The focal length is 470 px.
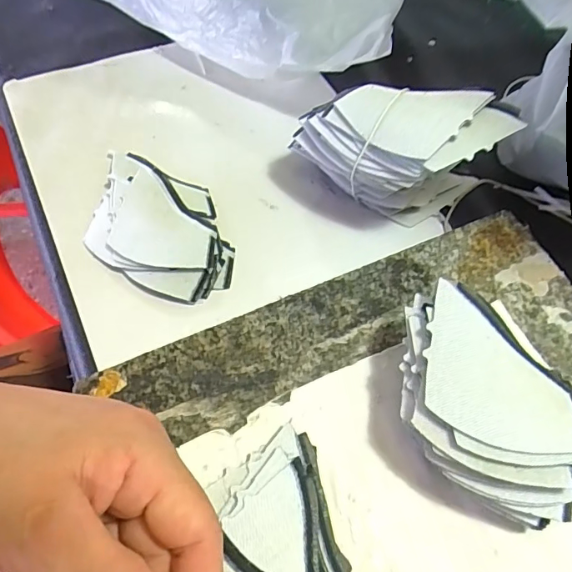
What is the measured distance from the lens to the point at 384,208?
0.346 m

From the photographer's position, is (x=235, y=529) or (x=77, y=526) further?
(x=235, y=529)

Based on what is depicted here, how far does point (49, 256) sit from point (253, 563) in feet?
0.796

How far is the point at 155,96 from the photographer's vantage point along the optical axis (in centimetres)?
41.6

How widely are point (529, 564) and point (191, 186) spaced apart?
12.21 inches

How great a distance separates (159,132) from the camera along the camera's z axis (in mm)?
390

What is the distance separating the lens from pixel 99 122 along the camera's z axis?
39.3cm

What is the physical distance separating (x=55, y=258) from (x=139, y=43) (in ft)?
0.775

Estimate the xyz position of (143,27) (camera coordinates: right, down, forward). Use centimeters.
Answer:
(-13.1, -23.8, 43.5)

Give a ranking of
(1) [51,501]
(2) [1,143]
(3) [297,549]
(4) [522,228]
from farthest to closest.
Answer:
1. (2) [1,143]
2. (4) [522,228]
3. (3) [297,549]
4. (1) [51,501]

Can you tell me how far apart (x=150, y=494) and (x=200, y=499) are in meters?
0.018

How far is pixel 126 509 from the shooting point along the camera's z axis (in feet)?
0.551

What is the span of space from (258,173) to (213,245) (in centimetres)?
8.4

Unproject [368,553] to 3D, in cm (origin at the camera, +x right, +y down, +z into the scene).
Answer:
(4.0, 12.9, 22.8)

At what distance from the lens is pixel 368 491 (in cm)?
24.1

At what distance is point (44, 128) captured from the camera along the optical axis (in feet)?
1.287

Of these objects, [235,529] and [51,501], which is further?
[235,529]

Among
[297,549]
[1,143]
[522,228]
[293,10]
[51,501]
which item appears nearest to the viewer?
[51,501]

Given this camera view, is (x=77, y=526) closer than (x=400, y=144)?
Yes

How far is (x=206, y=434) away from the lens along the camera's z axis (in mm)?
251

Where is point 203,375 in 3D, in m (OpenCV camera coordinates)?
(-0.047, 0.051, 0.267)

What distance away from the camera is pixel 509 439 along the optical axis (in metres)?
0.205

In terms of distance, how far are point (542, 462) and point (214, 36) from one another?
1.233 feet
